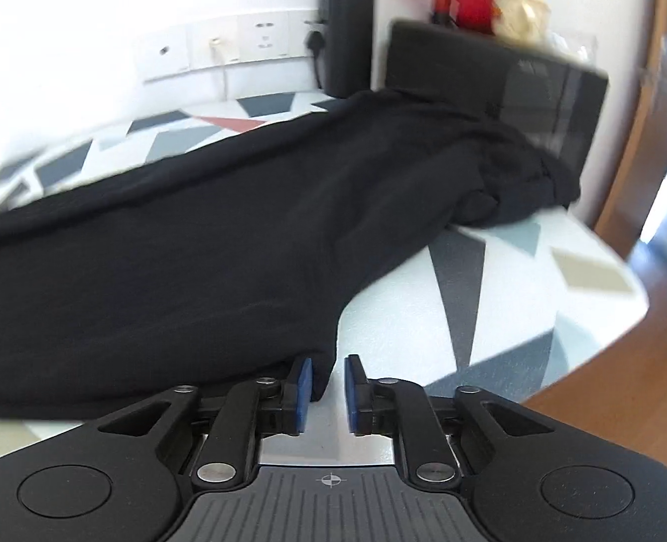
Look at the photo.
| the spot at pixel (195, 17) depth from viewpoint | 18.1 inches |
| the spot at pixel (593, 226) distance from viewpoint | 52.8 inches |
| distance the spot at pixel (593, 226) to the spot at pixel (333, 205) | 62.2 inches |
